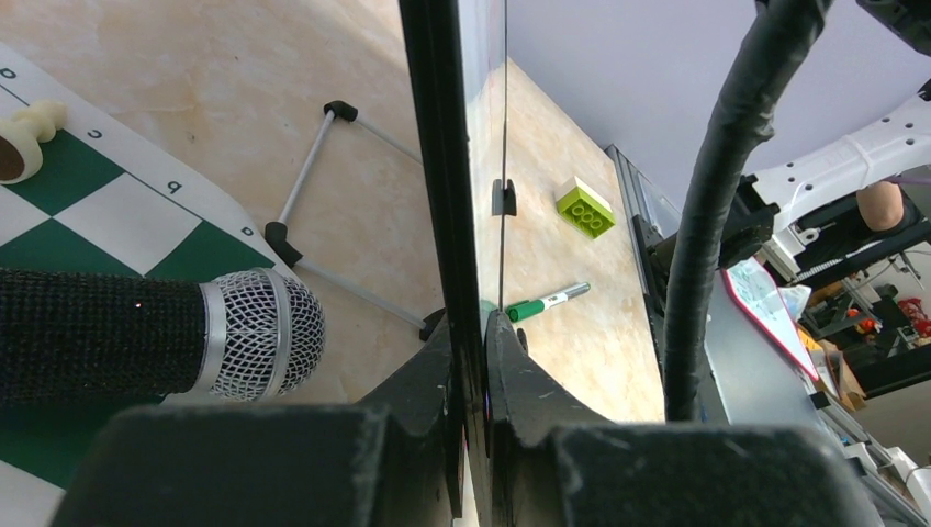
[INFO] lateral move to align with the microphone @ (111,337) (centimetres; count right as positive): -10.9
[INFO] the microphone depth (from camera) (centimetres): 14.1
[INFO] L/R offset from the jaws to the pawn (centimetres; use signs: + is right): -16.8
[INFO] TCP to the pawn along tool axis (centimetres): 7.5
